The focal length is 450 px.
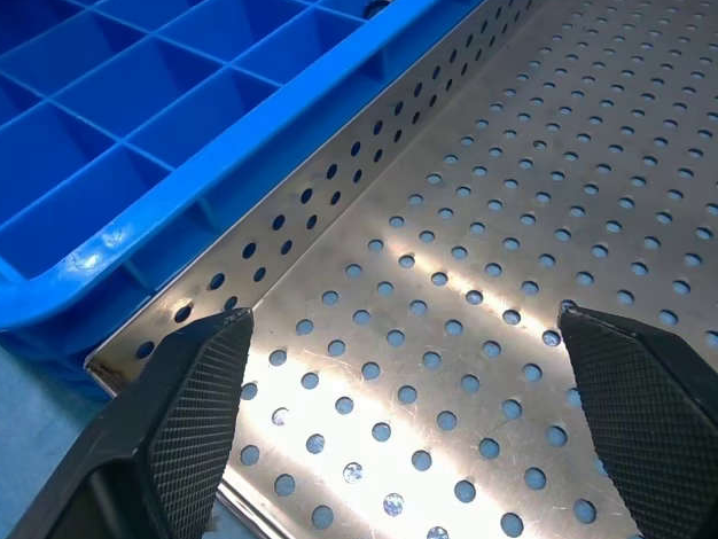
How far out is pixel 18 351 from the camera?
128mm

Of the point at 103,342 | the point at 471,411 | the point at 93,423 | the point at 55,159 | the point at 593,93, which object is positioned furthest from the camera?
the point at 593,93

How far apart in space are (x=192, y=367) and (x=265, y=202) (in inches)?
3.67

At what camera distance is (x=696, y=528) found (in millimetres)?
62

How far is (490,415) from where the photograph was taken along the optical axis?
157 millimetres

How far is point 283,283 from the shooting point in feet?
0.622

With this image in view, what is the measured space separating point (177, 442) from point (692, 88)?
301 millimetres

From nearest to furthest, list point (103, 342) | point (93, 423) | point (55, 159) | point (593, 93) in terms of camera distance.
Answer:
point (93, 423), point (103, 342), point (55, 159), point (593, 93)

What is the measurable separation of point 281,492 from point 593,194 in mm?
182

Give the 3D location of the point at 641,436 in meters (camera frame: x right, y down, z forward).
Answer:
(0.046, 0.027, 0.073)

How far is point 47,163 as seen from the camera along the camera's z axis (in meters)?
0.193

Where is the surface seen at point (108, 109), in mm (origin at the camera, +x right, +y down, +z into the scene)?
(-117, -75, 209)

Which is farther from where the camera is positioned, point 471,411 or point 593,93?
point 593,93

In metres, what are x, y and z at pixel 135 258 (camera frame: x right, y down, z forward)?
(-0.063, -0.003, 0.127)

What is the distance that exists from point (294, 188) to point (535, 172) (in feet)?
0.396

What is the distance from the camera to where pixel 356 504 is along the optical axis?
0.143 meters

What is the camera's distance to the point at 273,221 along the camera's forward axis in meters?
0.165

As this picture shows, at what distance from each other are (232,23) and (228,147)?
143 millimetres

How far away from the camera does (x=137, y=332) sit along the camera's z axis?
5.28 inches

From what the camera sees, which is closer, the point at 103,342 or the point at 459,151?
the point at 103,342

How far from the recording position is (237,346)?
0.092 metres

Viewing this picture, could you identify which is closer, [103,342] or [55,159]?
[103,342]

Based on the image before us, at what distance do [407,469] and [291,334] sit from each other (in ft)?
0.213
